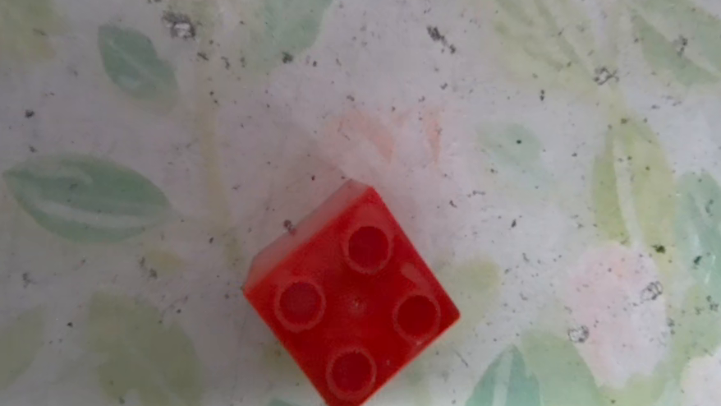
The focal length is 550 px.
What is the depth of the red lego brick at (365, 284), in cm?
10.2
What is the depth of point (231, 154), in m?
0.141
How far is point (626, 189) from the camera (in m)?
0.162
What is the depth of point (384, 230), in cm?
10.5
